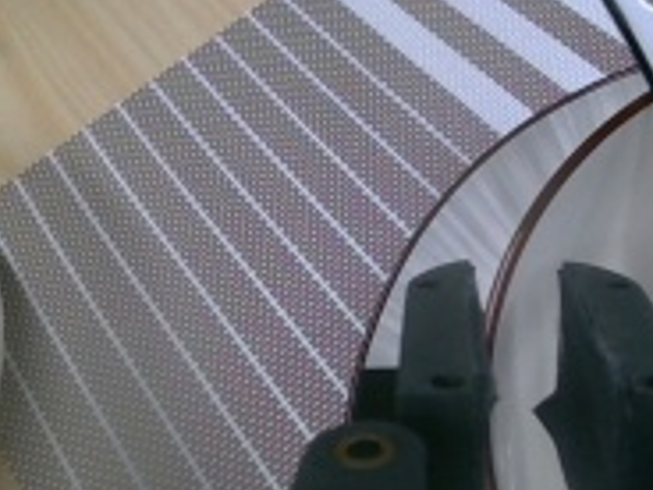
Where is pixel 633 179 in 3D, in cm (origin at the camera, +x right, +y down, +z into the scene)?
(3.9, -0.9, 9.5)

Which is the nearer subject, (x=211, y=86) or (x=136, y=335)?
(x=136, y=335)

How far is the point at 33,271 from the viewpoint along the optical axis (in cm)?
23.5

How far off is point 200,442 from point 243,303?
3.7cm

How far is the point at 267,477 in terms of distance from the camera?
181 millimetres

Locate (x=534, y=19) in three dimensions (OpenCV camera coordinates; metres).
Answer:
(0.062, -0.067, 0.226)

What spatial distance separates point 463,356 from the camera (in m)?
0.08

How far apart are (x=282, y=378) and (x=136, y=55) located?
133 millimetres

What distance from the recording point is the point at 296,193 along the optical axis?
0.22 meters

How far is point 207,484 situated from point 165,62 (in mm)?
142

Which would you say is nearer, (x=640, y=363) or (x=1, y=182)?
(x=640, y=363)

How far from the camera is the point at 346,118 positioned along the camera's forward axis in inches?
8.99

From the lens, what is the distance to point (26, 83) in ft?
0.92

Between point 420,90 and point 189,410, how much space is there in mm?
109

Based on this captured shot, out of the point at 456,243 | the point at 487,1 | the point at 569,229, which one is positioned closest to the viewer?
the point at 569,229

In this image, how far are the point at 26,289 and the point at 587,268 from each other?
7.15 inches

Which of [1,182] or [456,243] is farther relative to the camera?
[1,182]

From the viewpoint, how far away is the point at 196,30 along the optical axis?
268 millimetres

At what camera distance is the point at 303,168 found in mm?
224

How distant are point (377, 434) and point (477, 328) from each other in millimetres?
22

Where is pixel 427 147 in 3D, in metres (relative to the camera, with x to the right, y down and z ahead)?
(0.029, -0.027, 0.214)

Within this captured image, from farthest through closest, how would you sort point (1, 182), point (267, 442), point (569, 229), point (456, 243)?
point (1, 182), point (267, 442), point (456, 243), point (569, 229)

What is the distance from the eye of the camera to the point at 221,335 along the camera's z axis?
0.670 feet
